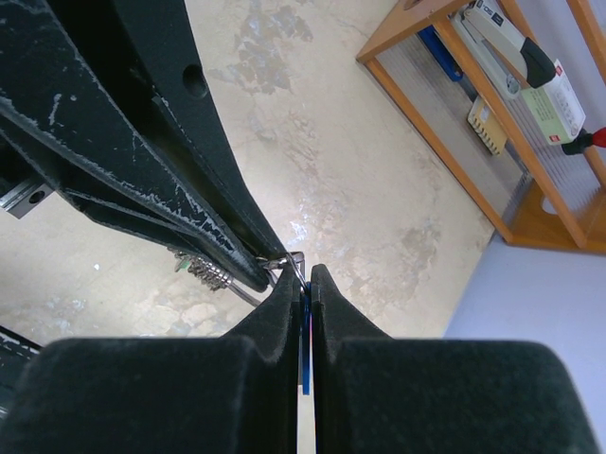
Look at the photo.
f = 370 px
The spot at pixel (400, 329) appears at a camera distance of 63.1 centimeters.
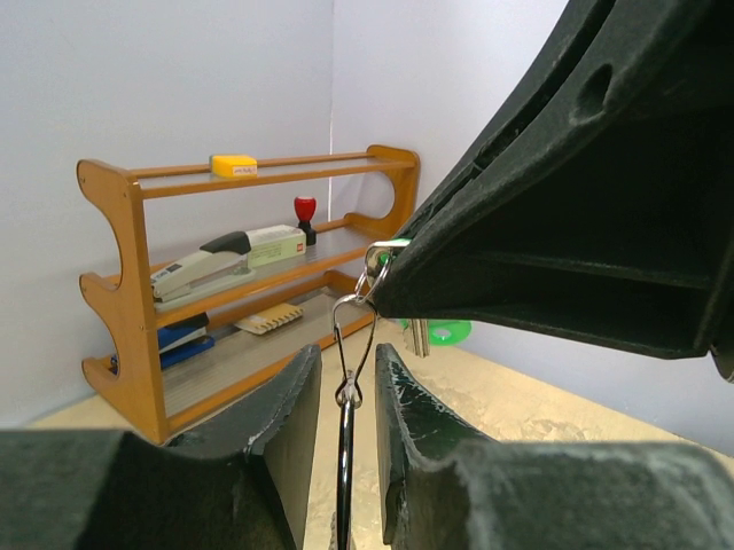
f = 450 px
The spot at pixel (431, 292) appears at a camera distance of 12.2 centimeters.
